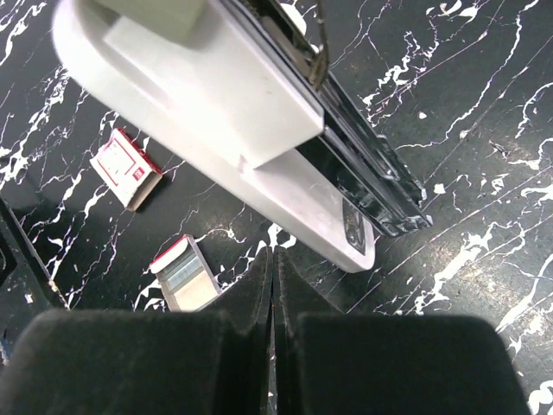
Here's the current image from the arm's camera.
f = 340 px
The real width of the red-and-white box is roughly 4 centimetres.
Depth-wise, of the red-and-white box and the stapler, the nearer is the stapler.
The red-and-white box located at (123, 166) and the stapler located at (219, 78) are 25 centimetres apart.
